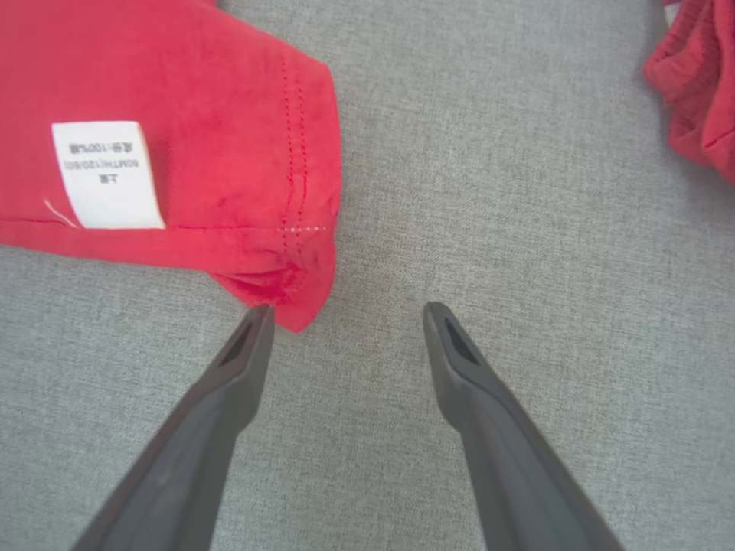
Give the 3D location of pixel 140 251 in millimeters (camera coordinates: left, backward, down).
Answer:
(77, -124, -8)

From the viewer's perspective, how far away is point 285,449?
130 millimetres

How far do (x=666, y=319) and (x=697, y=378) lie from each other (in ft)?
0.086

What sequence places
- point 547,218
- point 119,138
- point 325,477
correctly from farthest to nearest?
point 547,218, point 325,477, point 119,138

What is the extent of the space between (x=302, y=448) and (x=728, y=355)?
0.173 m

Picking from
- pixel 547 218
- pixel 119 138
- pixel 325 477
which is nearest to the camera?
pixel 119 138

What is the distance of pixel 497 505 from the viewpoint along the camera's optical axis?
62 millimetres

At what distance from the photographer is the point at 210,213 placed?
121 mm

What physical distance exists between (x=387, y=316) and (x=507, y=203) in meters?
0.066

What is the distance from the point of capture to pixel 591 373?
0.140 m

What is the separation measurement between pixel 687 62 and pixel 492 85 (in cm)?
7.3

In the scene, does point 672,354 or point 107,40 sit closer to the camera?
point 107,40

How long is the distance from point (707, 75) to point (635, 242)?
0.067m

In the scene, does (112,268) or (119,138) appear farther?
(112,268)

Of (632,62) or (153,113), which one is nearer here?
(153,113)

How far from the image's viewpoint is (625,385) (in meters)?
0.140

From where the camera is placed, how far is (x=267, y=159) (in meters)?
0.122

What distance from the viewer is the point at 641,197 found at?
0.155 m

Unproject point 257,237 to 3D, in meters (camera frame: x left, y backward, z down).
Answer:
(0.036, -0.123, -0.012)

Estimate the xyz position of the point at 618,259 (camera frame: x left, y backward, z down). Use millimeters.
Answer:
(-100, -149, -6)

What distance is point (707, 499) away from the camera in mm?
133

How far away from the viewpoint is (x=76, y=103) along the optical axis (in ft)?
0.394

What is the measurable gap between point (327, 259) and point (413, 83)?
0.277 feet
